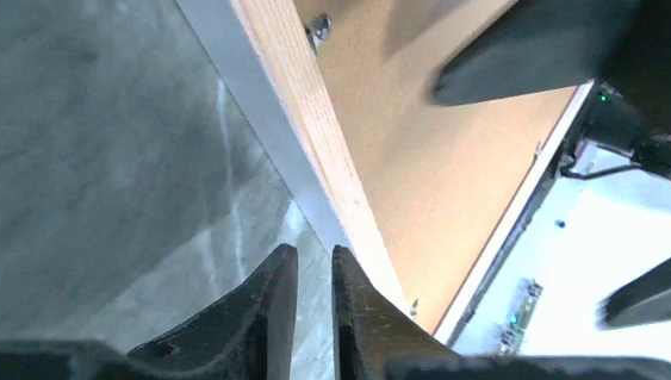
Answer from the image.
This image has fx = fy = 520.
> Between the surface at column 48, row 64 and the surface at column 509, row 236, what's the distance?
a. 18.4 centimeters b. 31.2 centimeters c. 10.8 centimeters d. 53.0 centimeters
d
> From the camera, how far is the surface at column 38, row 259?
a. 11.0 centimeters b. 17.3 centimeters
a
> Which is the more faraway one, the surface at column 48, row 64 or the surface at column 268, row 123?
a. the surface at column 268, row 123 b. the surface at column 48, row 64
a
